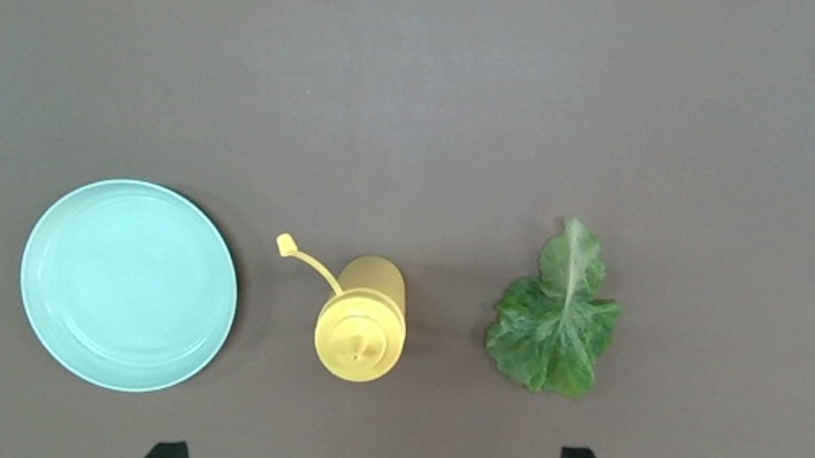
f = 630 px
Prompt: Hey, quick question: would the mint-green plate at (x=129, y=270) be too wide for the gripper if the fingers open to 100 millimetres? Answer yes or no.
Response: yes

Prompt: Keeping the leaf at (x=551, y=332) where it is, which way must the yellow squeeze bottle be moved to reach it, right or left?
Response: right

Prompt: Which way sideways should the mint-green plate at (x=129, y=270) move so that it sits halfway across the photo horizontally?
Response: right

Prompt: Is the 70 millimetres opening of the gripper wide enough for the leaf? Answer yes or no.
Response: no

